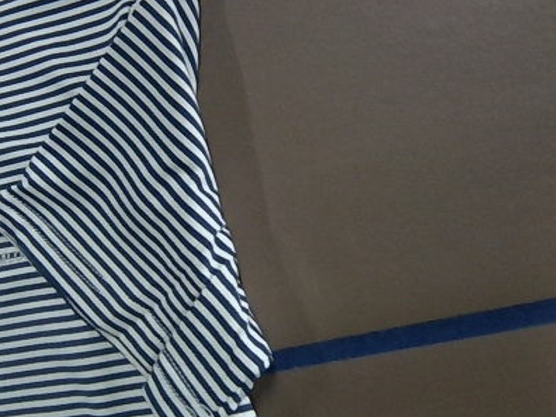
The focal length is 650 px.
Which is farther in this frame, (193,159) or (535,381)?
(193,159)

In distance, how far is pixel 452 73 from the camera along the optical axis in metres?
0.285

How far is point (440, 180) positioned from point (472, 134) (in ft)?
0.078

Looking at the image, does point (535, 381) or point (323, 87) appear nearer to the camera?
point (535, 381)

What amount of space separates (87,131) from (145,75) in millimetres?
43

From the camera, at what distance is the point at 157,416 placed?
0.969 ft

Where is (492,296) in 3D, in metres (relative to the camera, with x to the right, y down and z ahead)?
(0.089, 0.037, 0.277)

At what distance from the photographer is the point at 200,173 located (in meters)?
0.297

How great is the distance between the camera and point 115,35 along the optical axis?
319 millimetres

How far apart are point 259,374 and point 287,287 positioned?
1.63 inches

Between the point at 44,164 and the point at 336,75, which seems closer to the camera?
the point at 336,75

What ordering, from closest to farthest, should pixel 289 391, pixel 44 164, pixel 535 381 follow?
pixel 535 381, pixel 289 391, pixel 44 164

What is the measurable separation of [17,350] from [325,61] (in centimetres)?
21.3

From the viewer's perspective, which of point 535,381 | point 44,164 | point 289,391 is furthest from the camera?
point 44,164

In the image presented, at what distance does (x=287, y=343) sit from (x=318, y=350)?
1.5 cm

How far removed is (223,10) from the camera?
0.315m

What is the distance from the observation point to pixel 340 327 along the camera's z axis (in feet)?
0.960

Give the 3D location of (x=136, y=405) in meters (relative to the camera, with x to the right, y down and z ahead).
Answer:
(-0.068, 0.095, 0.312)

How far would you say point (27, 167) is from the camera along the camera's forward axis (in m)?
0.329

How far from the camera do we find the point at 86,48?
1.081ft

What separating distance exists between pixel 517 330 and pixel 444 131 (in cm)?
8.8

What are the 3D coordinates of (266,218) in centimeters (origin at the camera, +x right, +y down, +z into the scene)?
(-0.6, 0.5, 30.4)

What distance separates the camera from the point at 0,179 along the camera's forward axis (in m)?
0.338
